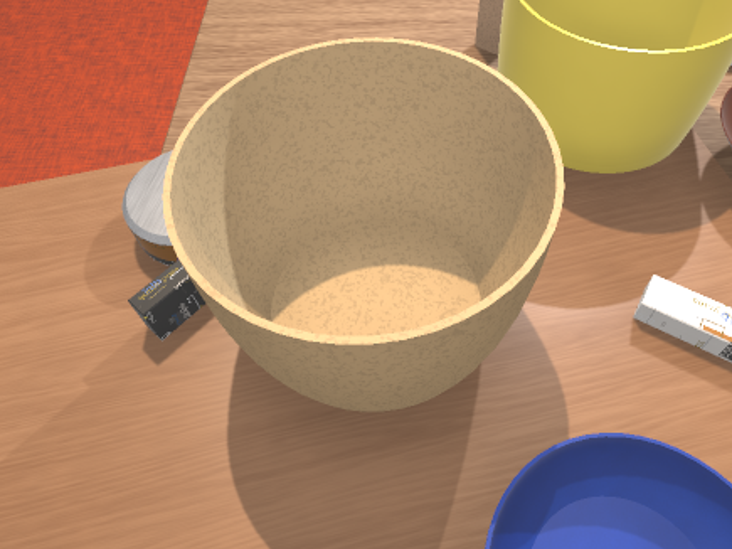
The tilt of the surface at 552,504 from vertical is 61 deg.
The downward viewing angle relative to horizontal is 58 deg.
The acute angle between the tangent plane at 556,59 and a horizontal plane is 89 deg.
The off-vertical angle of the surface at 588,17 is 5 deg.
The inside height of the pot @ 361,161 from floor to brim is 5.2 inches.
